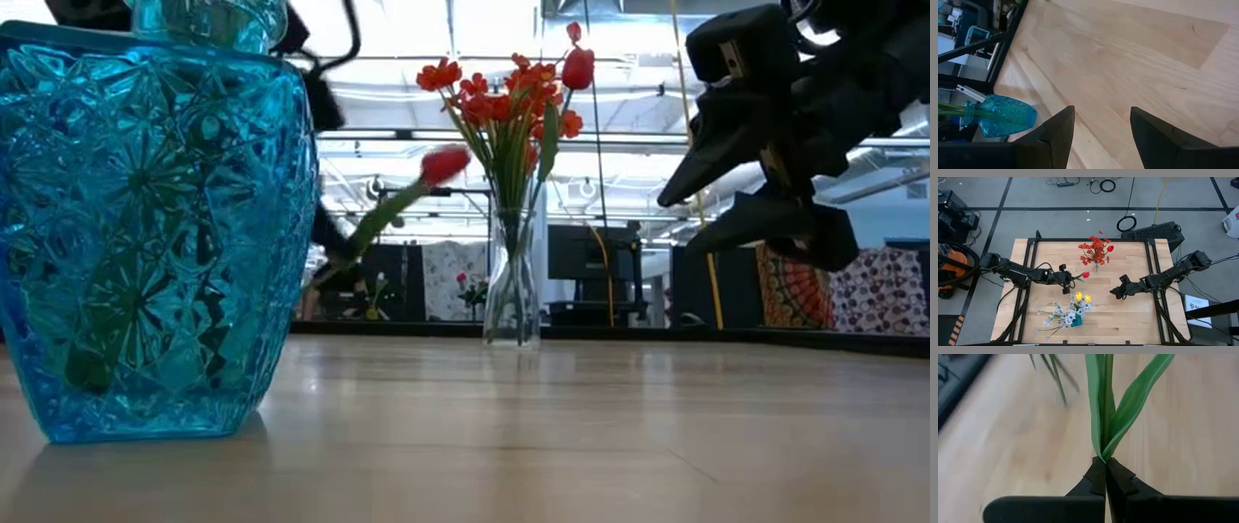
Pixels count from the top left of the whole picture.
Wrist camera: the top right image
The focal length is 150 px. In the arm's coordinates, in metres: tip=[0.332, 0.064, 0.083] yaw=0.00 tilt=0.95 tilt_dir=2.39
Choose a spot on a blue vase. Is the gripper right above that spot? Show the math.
Blue vase: at (1001, 116)
Spot straight below the gripper: (1155, 114)
Offset right in the picture ~ -0.245 m
Offset up in the picture ~ 0.000 m
Picture right, in the arm's axes = (cos(yaw), sin(yaw)) = (cos(0.00), sin(0.00)) = (1.000, 0.000)
Picture up, in the arm's axes = (-sin(yaw), cos(yaw)) = (0.000, 1.000)
Move = offset right * picture right + offset up * picture up = -0.245 * (1.000, 0.000) + 0.000 * (0.000, 1.000) = (-0.245, 0.000) m
Goal = tip + move = (0.332, 0.064) + (-0.245, 0.000) = (0.087, 0.064) m
Length of the move = sqrt((-0.245)**2 + 0.000**2) = 0.245 m
Lined up (within 0.02 m)? 0.245 >= 0.02, so no
